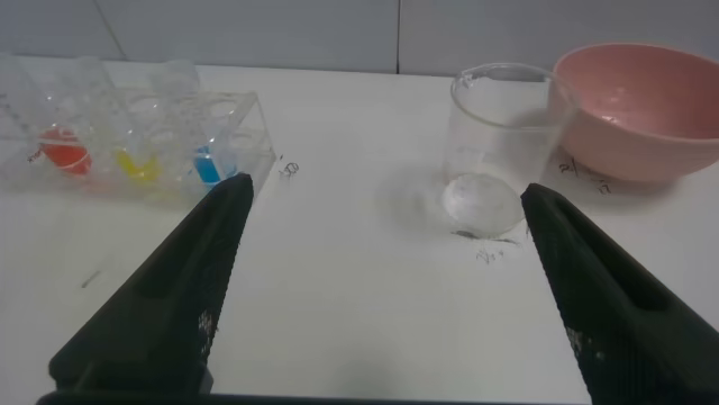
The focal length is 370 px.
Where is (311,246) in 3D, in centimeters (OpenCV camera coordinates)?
(-3.6, 3.2, 29.2)

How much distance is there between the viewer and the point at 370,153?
0.366 metres

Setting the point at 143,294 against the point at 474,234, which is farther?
the point at 474,234

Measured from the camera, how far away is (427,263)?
0.276 m

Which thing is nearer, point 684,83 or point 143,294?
point 143,294

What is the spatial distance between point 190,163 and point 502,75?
1.197 feet

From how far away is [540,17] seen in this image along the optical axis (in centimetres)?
38.4

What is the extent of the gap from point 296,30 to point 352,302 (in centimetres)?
34.9

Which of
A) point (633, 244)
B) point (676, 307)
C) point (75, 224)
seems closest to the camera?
point (676, 307)

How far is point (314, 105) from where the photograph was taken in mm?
429

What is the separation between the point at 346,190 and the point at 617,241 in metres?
0.223

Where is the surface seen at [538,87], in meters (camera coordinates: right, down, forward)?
(0.217, -0.142, 0.432)

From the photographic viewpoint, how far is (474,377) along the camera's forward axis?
220 mm

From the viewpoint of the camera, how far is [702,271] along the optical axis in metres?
0.261

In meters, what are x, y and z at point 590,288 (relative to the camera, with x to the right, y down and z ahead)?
(0.054, 0.019, 0.084)

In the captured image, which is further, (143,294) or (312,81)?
(312,81)

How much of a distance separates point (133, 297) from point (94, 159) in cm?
34.5

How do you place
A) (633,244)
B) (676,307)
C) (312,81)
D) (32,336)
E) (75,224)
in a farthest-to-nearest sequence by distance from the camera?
(312,81)
(75,224)
(633,244)
(32,336)
(676,307)

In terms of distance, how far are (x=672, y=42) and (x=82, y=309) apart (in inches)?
23.44

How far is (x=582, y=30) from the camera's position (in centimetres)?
38.6

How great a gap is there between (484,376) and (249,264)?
0.597 feet

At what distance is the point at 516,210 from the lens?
0.303 m

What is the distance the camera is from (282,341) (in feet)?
0.790
